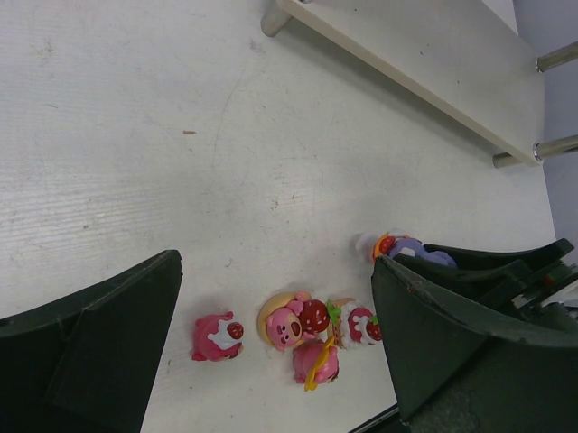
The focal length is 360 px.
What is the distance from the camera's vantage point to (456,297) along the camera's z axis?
97mm

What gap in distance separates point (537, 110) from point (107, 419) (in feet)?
2.309

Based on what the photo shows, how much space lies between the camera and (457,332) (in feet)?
0.247

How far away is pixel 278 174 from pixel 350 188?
0.101 meters

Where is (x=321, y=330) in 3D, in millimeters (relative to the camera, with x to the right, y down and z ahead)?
(33, 103, 333)

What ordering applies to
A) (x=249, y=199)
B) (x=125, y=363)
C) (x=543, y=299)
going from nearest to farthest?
(x=125, y=363), (x=543, y=299), (x=249, y=199)

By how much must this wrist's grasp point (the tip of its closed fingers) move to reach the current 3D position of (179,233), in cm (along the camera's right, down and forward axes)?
(-9.2, -0.6, 17.1)

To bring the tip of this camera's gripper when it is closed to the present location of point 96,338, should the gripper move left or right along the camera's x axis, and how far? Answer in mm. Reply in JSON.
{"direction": "left", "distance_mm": 41}

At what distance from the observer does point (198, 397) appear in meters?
0.314

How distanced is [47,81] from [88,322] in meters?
0.277

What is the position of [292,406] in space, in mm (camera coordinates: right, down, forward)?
(5, 191, 362)

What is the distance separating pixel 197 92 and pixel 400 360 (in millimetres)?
311

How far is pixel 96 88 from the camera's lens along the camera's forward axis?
29.6cm

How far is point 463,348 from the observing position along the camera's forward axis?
72mm

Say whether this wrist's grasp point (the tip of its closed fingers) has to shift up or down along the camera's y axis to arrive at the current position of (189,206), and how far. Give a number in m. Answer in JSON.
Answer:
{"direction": "up", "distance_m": 0.030}

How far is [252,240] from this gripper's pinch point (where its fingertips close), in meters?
0.211

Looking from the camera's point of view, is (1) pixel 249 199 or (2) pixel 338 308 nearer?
(2) pixel 338 308

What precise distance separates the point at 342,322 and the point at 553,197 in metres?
0.651

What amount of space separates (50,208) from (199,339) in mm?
157

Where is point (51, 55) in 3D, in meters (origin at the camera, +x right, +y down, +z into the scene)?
(-0.189, -0.133, 0.281)

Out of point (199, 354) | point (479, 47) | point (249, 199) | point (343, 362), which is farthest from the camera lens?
point (479, 47)

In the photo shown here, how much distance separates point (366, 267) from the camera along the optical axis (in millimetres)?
433

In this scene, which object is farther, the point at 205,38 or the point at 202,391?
the point at 205,38

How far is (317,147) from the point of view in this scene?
0.412 meters

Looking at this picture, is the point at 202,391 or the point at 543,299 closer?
the point at 543,299

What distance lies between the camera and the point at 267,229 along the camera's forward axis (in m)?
0.368

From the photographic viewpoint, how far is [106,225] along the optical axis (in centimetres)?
29.0
